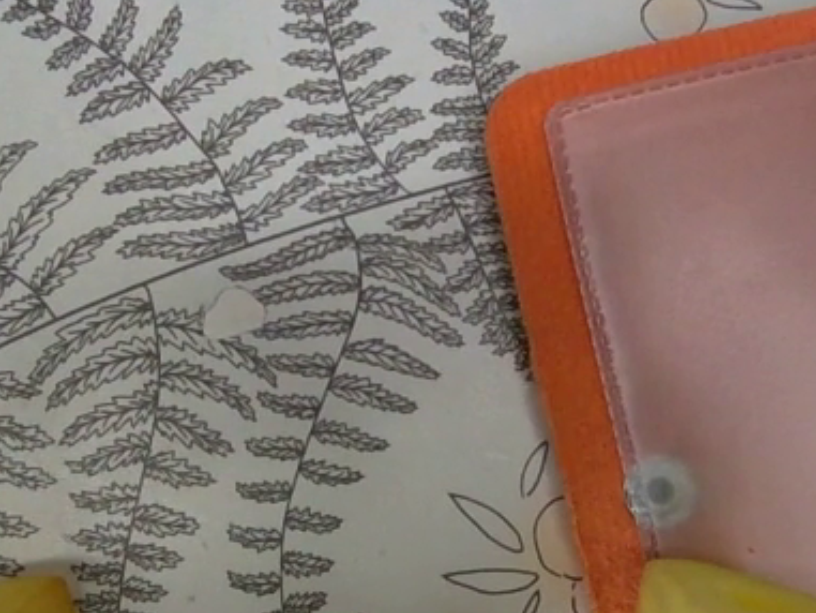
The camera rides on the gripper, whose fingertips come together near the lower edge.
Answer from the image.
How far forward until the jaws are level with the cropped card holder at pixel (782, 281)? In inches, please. The approach-axis offset between the TCP and the cropped card holder at pixel (782, 281) is 1 in.
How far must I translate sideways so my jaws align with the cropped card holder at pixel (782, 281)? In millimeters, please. The side offset from the fingertips to the cropped card holder at pixel (782, 281) works out to 52 mm right.
